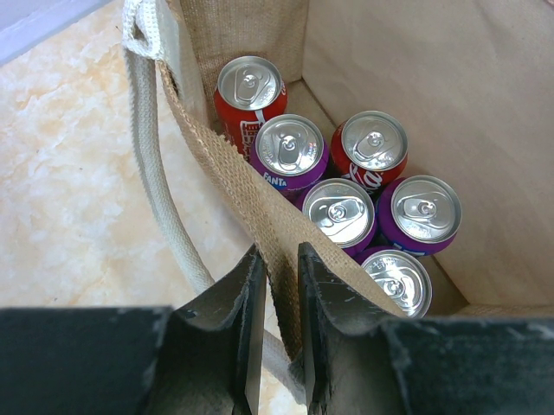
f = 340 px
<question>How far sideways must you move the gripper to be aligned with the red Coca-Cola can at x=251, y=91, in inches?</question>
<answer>About 1.1 in to the left.</answer>
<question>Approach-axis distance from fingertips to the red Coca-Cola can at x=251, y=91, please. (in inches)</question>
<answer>It's 6.9 in.</answer>
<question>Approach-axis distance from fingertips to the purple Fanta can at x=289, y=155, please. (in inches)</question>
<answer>4.8 in from the fingertips.</answer>
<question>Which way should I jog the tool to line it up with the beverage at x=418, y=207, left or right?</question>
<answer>My answer: right.</answer>
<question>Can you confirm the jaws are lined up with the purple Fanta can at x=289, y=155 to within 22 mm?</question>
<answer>No</answer>
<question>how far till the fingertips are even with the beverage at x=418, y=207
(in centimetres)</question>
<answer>Close to 8.5 cm.</answer>
